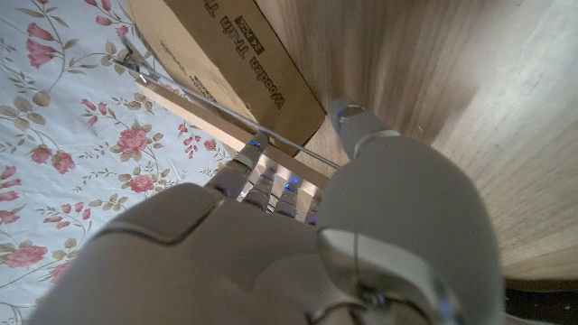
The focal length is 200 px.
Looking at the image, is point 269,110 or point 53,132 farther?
point 53,132

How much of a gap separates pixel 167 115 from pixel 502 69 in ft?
1.89

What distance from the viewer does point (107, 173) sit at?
449mm

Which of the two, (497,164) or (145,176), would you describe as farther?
(145,176)

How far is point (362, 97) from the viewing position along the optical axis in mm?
176

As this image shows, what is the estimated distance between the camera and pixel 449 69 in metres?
0.12

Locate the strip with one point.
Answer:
(195, 106)

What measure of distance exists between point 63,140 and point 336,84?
0.51 meters

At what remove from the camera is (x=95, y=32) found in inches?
13.94

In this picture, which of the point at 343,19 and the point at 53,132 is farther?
the point at 53,132

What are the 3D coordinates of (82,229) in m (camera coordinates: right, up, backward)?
(-0.478, -0.127, -0.457)

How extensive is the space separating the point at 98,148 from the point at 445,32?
1.909 ft

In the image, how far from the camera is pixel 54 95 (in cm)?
34.8

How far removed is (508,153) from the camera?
132 mm

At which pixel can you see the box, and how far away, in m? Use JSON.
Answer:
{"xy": [240, 54], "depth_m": 0.173}

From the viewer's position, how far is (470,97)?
124mm

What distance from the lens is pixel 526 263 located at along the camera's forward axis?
18.0cm

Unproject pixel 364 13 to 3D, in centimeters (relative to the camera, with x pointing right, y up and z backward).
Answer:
(4.7, 9.4, -13.1)

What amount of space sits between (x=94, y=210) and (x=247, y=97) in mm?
522
